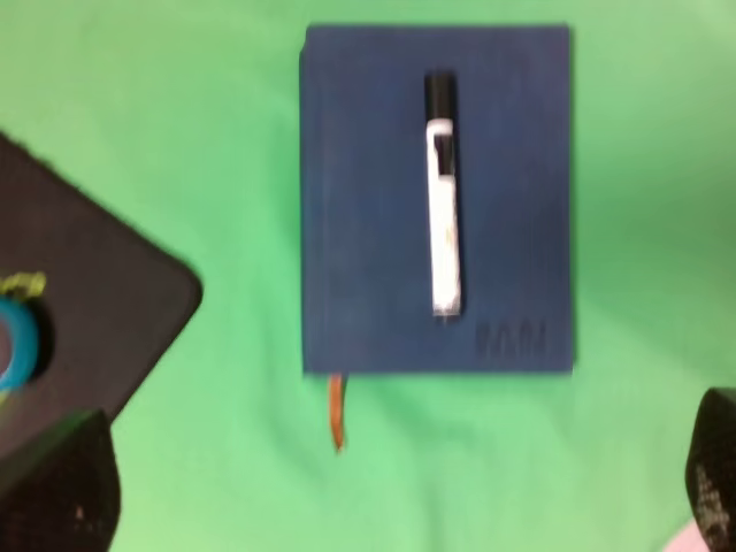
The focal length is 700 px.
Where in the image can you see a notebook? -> x=368, y=201
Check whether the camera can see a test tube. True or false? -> false
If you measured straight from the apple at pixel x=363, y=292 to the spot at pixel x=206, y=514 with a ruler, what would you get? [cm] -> I can't tell, because I don't see any apple.
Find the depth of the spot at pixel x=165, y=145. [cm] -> 42 centimetres
